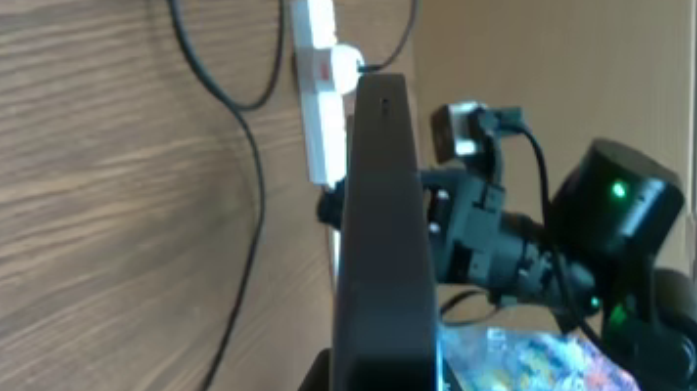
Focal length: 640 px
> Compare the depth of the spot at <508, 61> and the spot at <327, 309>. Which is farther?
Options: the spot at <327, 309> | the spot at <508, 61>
the spot at <508, 61>
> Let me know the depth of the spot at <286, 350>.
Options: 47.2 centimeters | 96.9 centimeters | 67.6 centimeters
67.6 centimeters
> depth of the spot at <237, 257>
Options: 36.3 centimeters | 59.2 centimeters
59.2 centimeters
